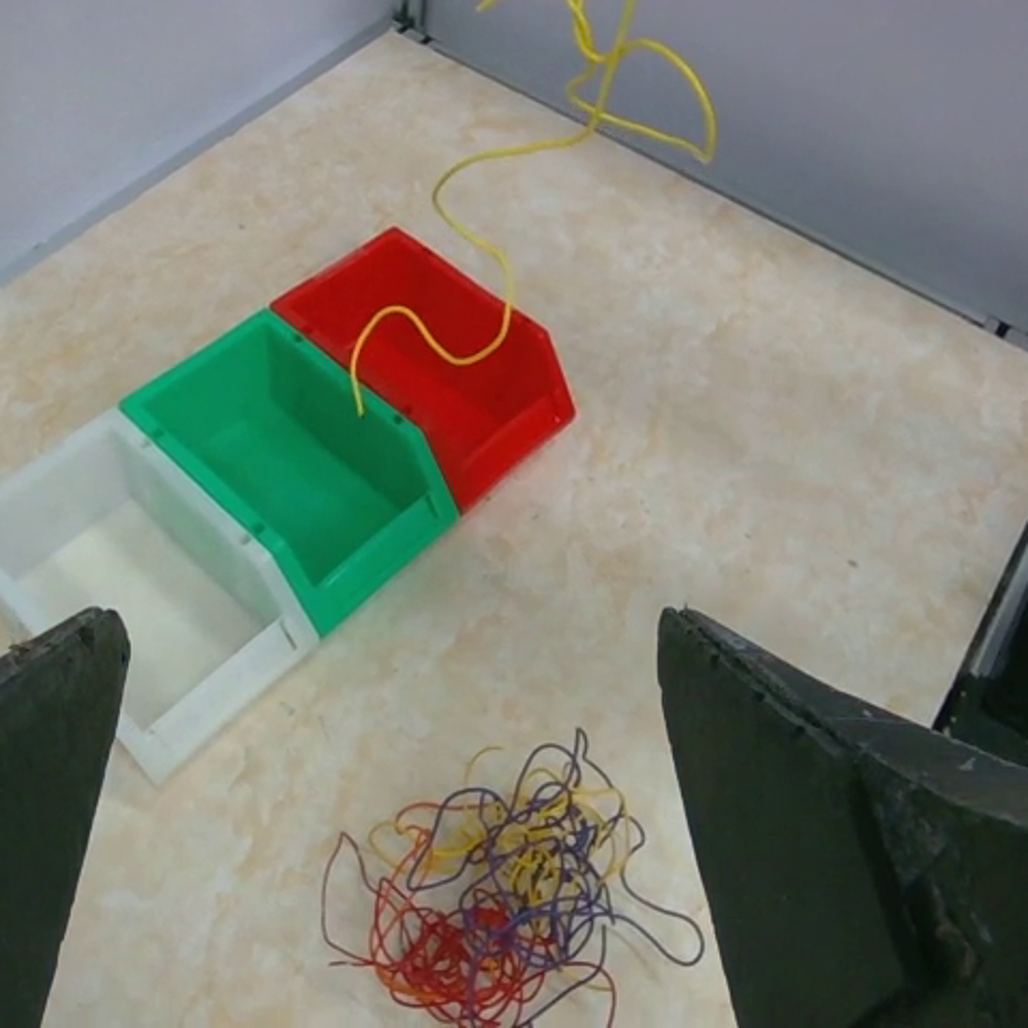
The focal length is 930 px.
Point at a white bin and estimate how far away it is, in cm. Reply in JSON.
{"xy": [97, 530], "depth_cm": 59.5}
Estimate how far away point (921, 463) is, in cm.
66.8
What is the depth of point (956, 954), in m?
0.071
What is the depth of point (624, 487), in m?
0.642
